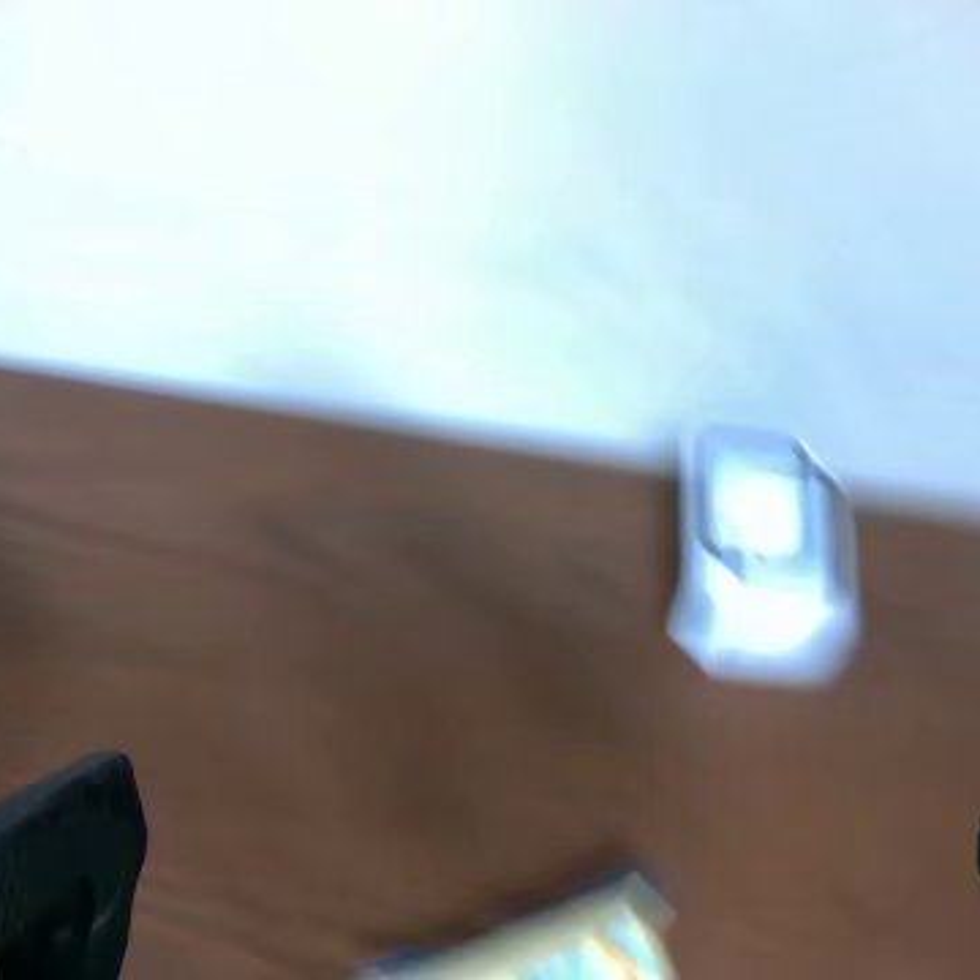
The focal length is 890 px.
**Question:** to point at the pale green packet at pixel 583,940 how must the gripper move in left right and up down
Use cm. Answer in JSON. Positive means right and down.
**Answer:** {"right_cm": 1.2, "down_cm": 27.7}

